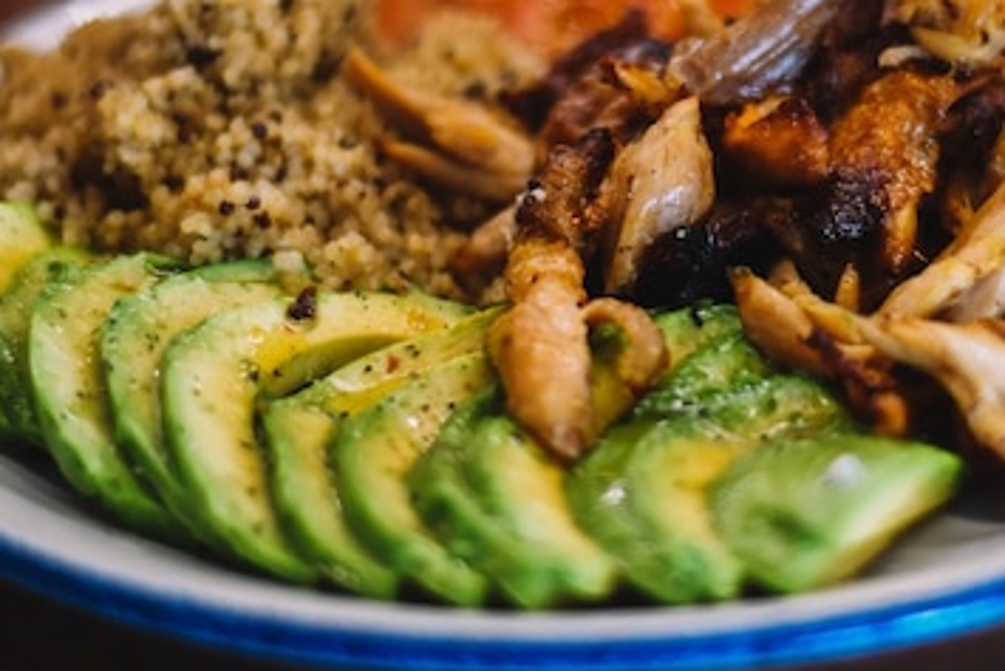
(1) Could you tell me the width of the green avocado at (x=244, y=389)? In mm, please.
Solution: 40 millimetres
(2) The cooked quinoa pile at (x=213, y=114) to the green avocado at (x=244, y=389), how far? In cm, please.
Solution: 8.3 centimetres
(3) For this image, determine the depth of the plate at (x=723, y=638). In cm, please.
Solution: 41.3 centimetres
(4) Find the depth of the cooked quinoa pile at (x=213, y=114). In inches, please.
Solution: 21.0 inches
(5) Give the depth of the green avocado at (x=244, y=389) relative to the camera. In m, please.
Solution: 0.463 metres
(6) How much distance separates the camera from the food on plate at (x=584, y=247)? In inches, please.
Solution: 19.8 inches
